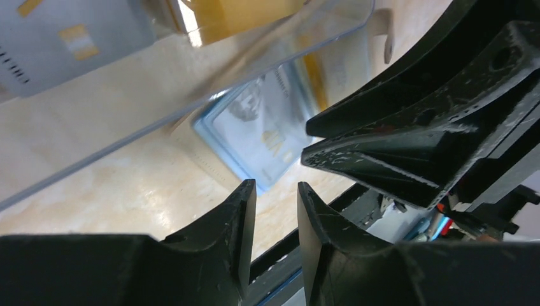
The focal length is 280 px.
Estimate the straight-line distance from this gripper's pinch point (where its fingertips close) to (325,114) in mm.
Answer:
62

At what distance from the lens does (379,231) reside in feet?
1.775

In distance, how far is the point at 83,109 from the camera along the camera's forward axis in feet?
0.390

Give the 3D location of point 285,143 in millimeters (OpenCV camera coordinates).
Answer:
(9, -8, 220)

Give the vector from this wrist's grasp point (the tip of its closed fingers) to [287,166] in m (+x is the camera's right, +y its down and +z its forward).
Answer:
(0.011, -0.007, 0.089)

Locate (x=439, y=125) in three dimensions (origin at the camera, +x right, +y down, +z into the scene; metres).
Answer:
(0.069, -0.012, 0.115)

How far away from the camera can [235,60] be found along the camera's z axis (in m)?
0.153

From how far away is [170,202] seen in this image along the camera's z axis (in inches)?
6.98

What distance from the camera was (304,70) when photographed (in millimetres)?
191

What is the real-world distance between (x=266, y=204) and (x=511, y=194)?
33.0 centimetres

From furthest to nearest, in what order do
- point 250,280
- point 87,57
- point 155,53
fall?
point 250,280, point 155,53, point 87,57

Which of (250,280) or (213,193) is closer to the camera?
(213,193)

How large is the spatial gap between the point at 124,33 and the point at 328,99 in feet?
0.512

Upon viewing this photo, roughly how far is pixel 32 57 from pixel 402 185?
0.182 m

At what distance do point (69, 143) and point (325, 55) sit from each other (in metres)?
0.162

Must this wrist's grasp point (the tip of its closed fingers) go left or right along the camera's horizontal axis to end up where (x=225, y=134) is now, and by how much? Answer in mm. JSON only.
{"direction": "left", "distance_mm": 32}

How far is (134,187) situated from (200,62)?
0.259 ft

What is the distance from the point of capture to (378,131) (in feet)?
0.452

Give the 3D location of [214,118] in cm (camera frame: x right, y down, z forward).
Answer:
(-3.6, -2.0, 16.5)

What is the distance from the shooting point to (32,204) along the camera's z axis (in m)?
0.126

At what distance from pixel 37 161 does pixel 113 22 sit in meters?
0.069

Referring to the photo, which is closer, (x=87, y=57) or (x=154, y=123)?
(x=87, y=57)

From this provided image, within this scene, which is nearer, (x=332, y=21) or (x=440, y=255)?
(x=440, y=255)

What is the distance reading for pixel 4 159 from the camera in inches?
4.36

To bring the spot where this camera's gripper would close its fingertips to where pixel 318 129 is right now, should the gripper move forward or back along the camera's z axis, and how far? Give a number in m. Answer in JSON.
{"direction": "forward", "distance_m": 0.037}

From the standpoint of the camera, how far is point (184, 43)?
13.2cm

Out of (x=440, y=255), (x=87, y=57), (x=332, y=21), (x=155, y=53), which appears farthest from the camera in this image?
(x=332, y=21)
